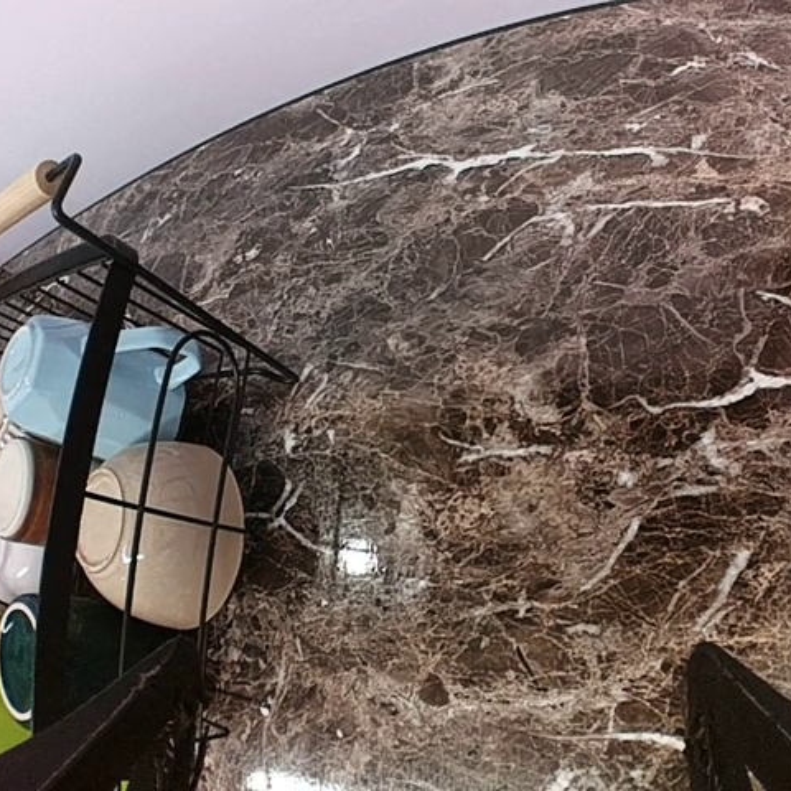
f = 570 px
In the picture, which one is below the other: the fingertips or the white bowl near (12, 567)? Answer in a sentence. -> In the picture, the fingertips are below the white bowl near (12, 567).
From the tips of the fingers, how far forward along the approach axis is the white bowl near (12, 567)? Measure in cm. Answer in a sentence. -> The white bowl near (12, 567) lies ahead of the gripper tips, along the gripper axis, by 17.0cm.
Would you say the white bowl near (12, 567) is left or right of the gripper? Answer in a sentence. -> With respect to the fingers, the white bowl near (12, 567) is located on the left.
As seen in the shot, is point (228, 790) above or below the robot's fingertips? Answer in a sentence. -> In the shot, point (228, 790) is below the robot's fingertips.
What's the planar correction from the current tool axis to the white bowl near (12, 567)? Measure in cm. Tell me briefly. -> It's 31.6cm left and 16.3cm down in the gripper's frame.
